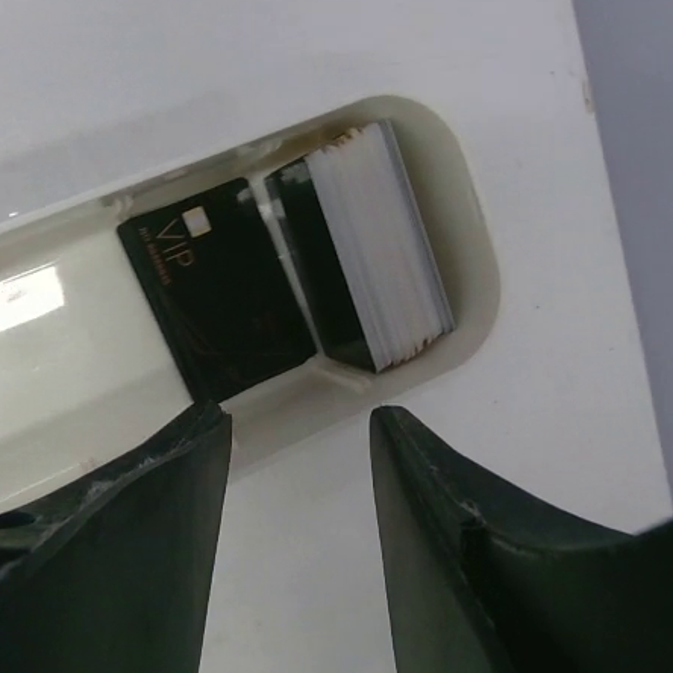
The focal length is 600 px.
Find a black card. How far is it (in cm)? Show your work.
Position in the image: (202, 256)
Endpoints: (180, 202), (256, 382)
Apparent size = √((256 - 180)² + (382 - 202)²) = 195 px
Real size ≈ 8.5 cm
Depth = focal length × real size / apparent size = 600 × 8.5 / 195 = 26.2 cm
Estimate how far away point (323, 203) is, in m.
0.214
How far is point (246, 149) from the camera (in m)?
0.249
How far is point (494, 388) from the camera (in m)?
0.316
